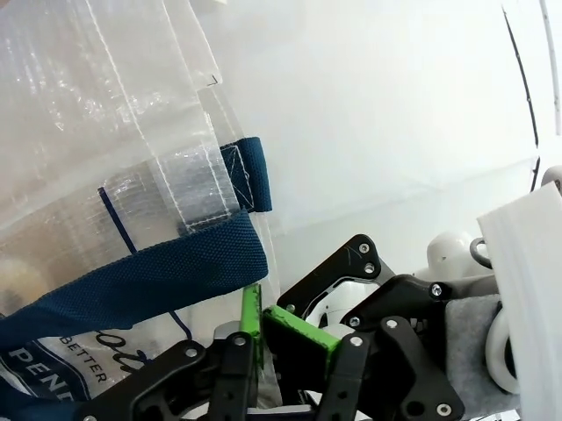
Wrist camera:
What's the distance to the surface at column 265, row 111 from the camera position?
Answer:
Looks like 106.5 centimetres.
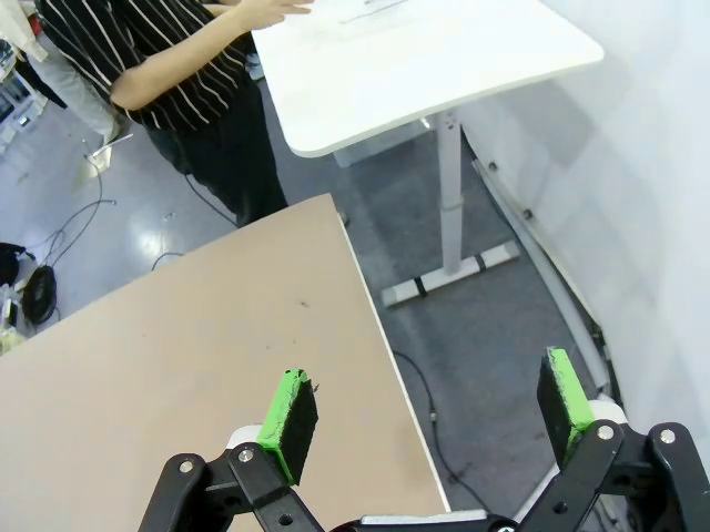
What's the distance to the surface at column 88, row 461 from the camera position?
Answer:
Looks like 43.0 centimetres.
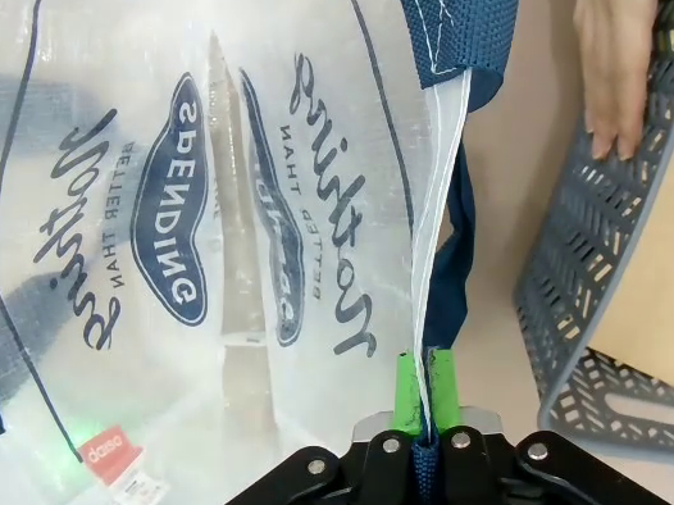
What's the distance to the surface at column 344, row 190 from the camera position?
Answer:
Looks like 13.9 centimetres.
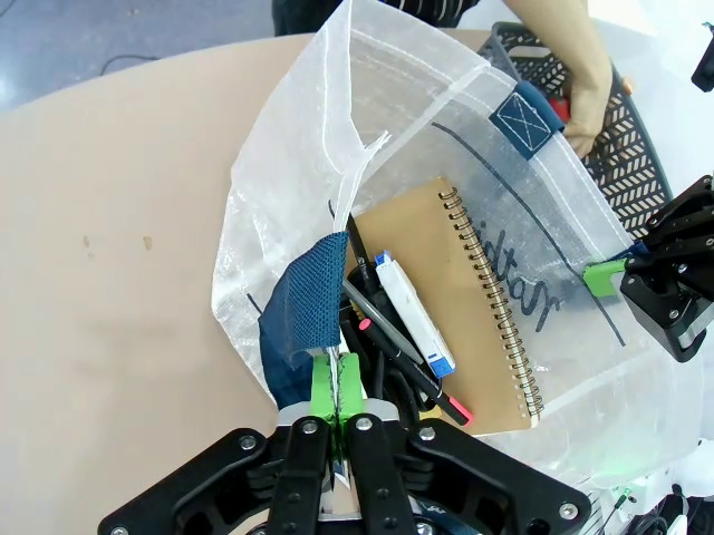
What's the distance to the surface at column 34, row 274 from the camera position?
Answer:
Looks like 27.5 centimetres.
